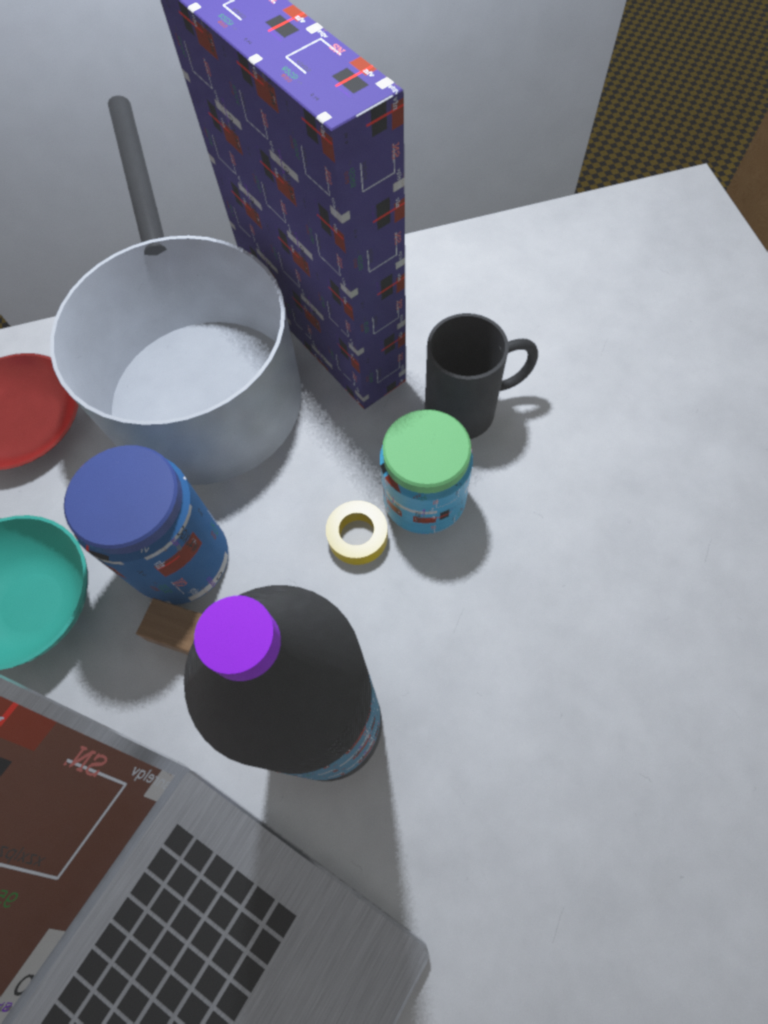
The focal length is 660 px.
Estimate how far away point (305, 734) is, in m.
0.295
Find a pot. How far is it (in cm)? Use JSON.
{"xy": [179, 342], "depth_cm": 69.0}
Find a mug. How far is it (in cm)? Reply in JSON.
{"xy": [471, 356], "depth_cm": 61.8}
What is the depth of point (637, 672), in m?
0.541
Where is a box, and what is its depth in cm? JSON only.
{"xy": [307, 175], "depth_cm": 44.0}
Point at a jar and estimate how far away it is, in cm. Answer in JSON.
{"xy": [425, 471], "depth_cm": 51.3}
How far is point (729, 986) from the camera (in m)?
0.453
